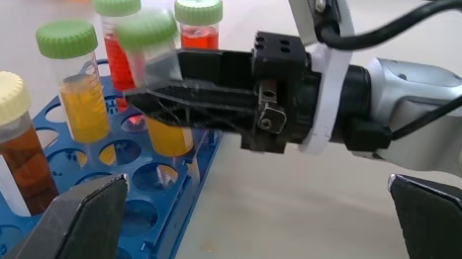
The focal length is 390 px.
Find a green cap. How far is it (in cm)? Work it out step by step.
Position in the image: (62, 39)
Endpoints: (39, 46), (95, 32)
Size in pixels = √((95 - 39)² + (46 - 32)²) = 58 px
Physical size ≈ 3.3 cm
Distance from the camera = focal length · physical size / size in pixels = 390 · 3.3 / 58 = 22.2 cm
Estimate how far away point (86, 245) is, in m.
0.074
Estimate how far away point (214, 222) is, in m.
0.284
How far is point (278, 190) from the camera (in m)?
0.307
